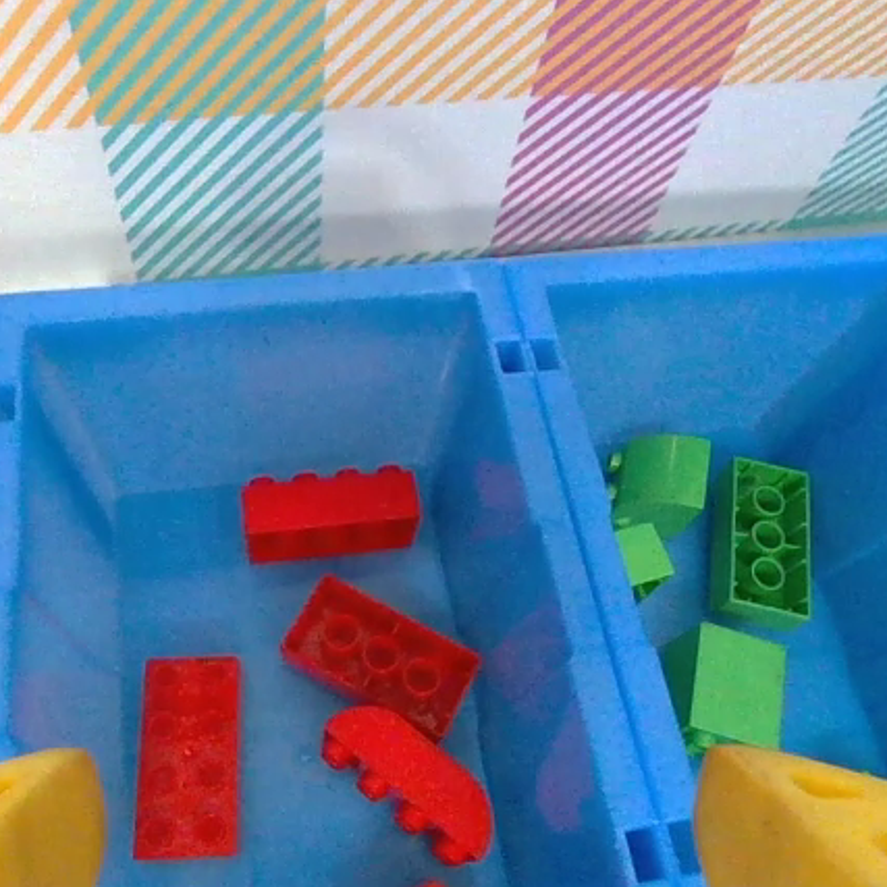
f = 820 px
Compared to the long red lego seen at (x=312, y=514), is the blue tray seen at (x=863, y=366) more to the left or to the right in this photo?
Right

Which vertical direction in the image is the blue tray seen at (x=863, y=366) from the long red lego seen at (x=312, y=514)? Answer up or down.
Up

